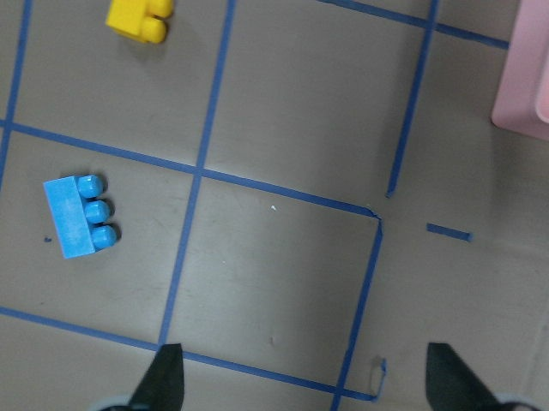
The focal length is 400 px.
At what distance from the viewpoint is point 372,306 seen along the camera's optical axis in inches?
20.39

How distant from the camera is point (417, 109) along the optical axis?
19.53 inches

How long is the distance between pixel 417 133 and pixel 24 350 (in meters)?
0.578

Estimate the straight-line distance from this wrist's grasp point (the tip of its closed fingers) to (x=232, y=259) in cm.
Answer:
35.6

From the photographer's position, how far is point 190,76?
488mm

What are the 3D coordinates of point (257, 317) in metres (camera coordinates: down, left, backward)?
(0.143, 0.025, -0.517)

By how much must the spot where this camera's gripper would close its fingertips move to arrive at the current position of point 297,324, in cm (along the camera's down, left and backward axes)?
(9.5, -1.4, -35.9)

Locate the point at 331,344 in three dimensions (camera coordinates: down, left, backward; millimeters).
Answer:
(181, -72, -522)

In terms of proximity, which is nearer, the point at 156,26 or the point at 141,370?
the point at 156,26

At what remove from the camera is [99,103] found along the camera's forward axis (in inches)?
19.27

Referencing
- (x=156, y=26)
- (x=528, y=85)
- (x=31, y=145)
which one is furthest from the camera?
(x=31, y=145)

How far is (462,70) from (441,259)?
239 mm

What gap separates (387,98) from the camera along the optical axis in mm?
494

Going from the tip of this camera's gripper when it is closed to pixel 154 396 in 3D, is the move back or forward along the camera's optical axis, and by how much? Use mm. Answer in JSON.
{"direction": "back", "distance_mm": 48}

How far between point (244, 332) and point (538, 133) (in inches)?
16.92

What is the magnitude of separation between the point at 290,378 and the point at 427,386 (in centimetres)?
41.5

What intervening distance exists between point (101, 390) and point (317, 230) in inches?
13.93

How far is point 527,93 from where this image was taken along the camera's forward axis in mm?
426

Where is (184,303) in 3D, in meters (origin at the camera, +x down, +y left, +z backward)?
(0.125, 0.120, -0.514)

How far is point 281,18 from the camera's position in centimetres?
48.3

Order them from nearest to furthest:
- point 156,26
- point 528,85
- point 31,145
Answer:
point 528,85 < point 156,26 < point 31,145

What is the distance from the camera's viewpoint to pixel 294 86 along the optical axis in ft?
1.612

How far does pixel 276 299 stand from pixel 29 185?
343mm

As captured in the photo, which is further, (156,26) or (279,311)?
(279,311)

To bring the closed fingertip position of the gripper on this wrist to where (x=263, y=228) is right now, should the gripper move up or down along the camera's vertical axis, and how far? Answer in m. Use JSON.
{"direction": "up", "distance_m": 0.031}

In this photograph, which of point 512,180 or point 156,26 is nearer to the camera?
point 156,26

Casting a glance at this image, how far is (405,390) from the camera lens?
52.9 centimetres
